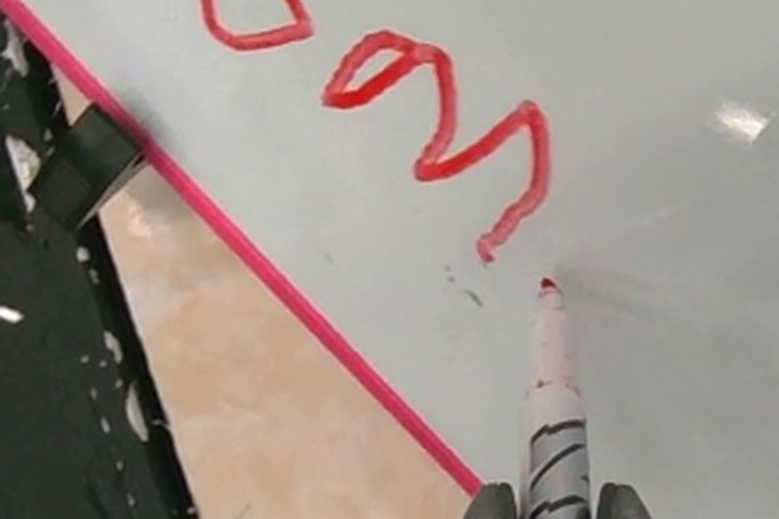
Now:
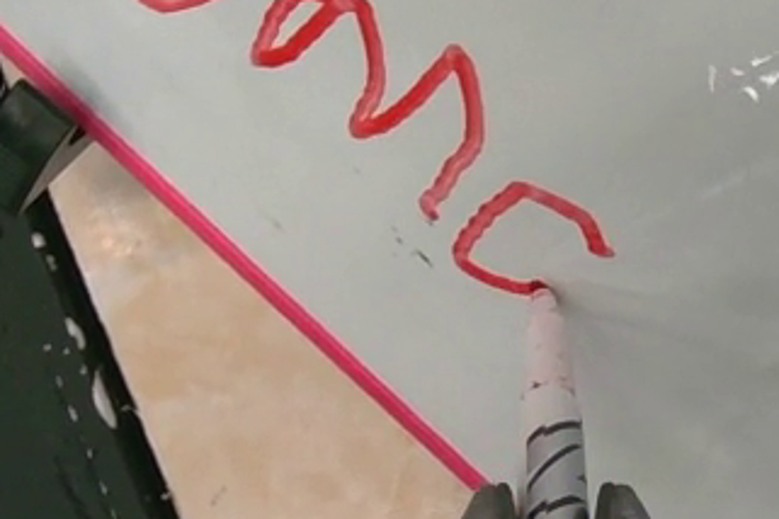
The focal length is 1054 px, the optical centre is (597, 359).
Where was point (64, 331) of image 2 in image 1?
[102, 343]
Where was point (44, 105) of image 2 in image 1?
[115, 130]
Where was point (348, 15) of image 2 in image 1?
[425, 66]
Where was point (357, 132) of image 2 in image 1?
[421, 174]
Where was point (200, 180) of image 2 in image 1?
[258, 208]
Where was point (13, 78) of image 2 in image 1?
[76, 100]
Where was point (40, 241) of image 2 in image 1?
[84, 255]
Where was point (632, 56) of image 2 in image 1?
[705, 124]
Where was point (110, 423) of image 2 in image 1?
[141, 436]
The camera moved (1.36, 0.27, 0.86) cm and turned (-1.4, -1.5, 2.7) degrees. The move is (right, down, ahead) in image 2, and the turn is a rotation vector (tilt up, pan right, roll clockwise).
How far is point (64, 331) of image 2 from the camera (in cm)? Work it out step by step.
Match in image 1: (102, 343)
Lens distortion: small
Without the rotation = (102, 343) rotated by (1.4, 1.5, -2.7) degrees = (134, 340)
Shift in x = 134 − 64 = 70 px
Pixels from centre = 134 − 597 = -463 px
Depth = (focal length × move right − pixels from centre × move ahead) ÷ shift = (1054 × 1.36 − (-463) × 0.86) ÷ 70 = (1433.44 − (-398.18)) ÷ 70 = 1831.62 ÷ 70 = 26.2 cm
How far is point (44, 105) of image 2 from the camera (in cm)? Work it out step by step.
Match in image 1: (115, 130)
Lens distortion: small
Without the rotation = (115, 130) rotated by (1.4, 1.5, -2.7) degrees = (135, 128)
Shift in x = 135 − 44 = 91 px
Pixels from centre = 135 − 597 = -462 px
Depth = (focal length × move right − pixels from centre × move ahead) ÷ shift = (1054 × 1.36 − (-462) × 0.86) ÷ 91 = (1433.44 − (-397.32)) ÷ 91 = 1830.76 ÷ 91 = 20.1 cm
